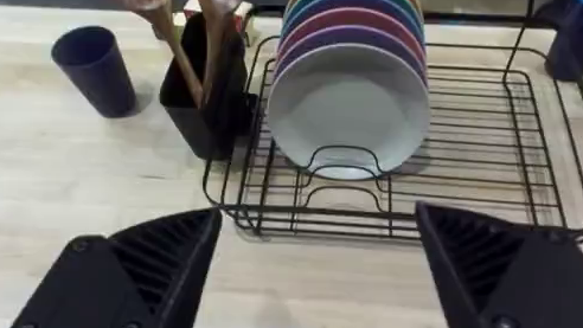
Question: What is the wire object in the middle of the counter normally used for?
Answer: Holding and drying dishes

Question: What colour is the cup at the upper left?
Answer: Dark blue

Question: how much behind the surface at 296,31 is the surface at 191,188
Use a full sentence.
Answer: The distance from the camera to the surface at 191,188 minus the distance to the surface at 296,31 comes out to 0.075 metres.

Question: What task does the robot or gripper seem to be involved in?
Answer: Handling dishes at a drying rack

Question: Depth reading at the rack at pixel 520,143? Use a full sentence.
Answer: From where the picture was taken, the rack at pixel 520,143 is about 0.539 metres away.

